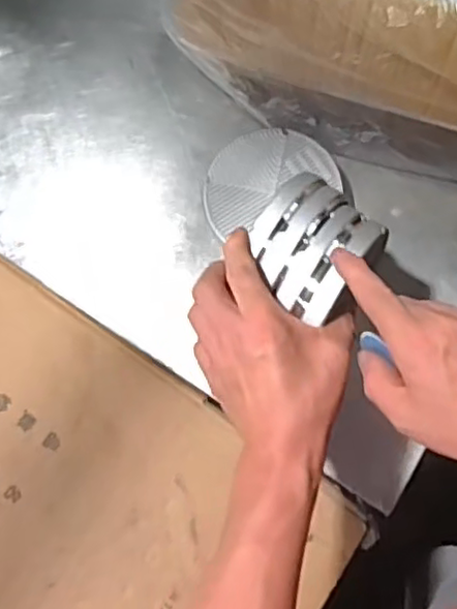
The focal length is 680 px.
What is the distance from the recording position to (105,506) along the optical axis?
688 millimetres

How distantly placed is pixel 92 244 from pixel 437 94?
37.5cm

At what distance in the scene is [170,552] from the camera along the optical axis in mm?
669

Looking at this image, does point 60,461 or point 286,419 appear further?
point 60,461

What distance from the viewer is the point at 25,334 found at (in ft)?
2.352

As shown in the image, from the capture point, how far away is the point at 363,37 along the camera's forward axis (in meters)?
0.543

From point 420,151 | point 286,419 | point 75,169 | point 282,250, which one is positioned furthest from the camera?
point 75,169

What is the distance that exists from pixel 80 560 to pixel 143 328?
213 mm

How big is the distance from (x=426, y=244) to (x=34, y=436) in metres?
0.427

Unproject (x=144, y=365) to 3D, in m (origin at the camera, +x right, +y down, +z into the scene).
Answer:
(-0.081, 0.057, 0.700)

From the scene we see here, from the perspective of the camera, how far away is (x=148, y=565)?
0.674 metres

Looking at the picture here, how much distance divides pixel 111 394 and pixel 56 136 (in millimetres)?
273

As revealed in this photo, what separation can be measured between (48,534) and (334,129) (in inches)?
18.38

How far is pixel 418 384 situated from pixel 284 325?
0.313 feet

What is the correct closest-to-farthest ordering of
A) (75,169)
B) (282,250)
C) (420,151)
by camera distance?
(282,250) → (420,151) → (75,169)

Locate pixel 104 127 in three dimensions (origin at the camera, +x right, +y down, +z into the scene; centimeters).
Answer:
(-13.3, -19.1, 72.7)

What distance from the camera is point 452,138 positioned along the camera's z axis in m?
0.615

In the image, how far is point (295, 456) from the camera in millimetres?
429

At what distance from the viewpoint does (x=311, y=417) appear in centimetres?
43.6

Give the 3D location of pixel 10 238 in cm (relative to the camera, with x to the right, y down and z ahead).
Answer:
(-22.0, -7.0, 71.5)

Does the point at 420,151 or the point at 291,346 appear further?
the point at 420,151

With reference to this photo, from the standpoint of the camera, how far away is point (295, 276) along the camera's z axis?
0.479 m

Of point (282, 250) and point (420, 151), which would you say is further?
point (420, 151)
